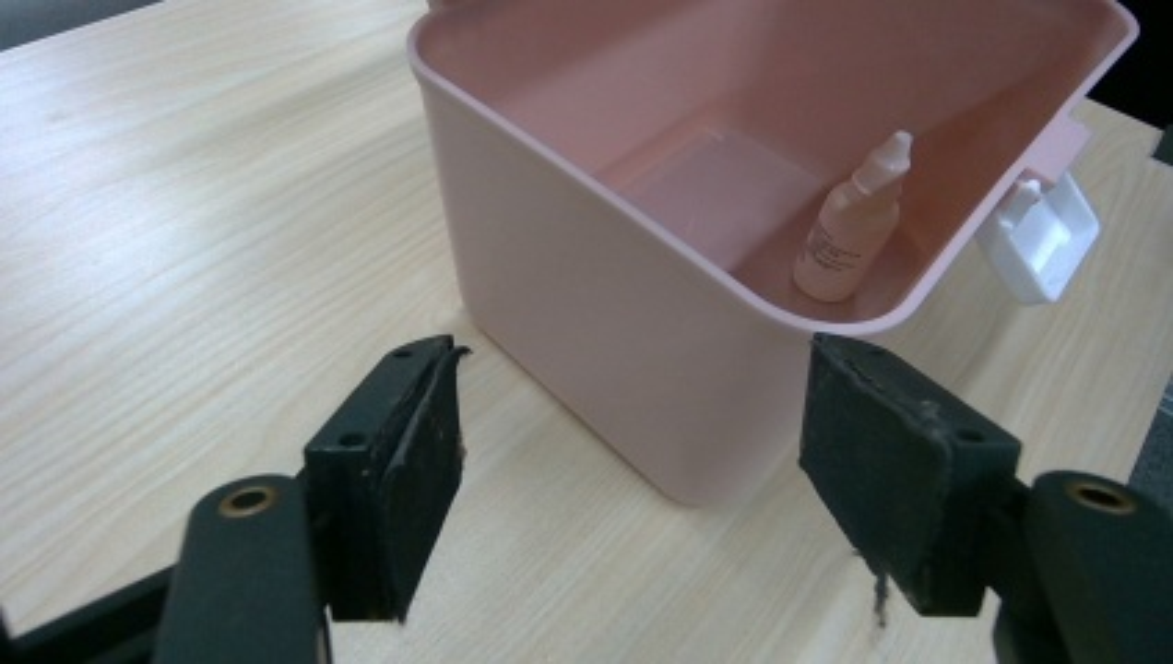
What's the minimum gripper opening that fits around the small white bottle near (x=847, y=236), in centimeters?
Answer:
3
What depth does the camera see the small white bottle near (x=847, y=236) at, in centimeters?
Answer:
26
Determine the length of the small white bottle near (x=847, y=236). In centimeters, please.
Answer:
8
